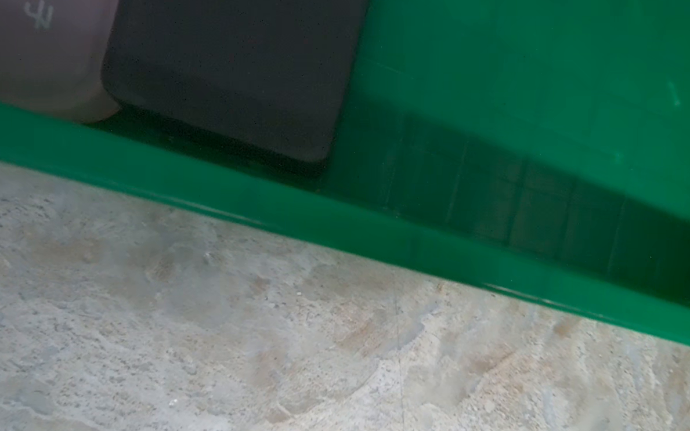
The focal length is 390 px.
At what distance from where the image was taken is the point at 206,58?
0.432ft

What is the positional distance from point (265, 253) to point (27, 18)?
0.091 meters

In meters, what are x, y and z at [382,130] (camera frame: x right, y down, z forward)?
(0.016, -0.032, 0.160)

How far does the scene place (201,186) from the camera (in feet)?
0.325

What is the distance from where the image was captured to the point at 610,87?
165mm

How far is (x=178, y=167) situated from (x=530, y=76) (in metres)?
0.142

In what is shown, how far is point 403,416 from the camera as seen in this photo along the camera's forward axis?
0.159 meters

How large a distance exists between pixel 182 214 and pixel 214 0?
0.227 feet

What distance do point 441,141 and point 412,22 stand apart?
0.148 ft

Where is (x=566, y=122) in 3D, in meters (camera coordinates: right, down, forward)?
(0.100, -0.039, 0.164)

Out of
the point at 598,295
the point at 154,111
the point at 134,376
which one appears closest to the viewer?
the point at 598,295

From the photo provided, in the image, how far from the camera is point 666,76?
0.167m

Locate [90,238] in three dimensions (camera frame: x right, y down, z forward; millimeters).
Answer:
(-88, 9, 158)

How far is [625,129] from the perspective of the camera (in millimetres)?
165

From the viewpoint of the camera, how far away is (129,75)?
131mm

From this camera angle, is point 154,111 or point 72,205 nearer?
point 154,111

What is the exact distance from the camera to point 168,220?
0.160 metres

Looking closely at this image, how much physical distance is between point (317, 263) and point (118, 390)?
0.083m

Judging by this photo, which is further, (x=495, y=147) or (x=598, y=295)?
(x=495, y=147)

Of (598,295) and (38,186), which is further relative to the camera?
(38,186)

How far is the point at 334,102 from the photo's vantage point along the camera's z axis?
133 mm

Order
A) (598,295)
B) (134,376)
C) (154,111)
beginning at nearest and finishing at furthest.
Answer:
(598,295) < (154,111) < (134,376)
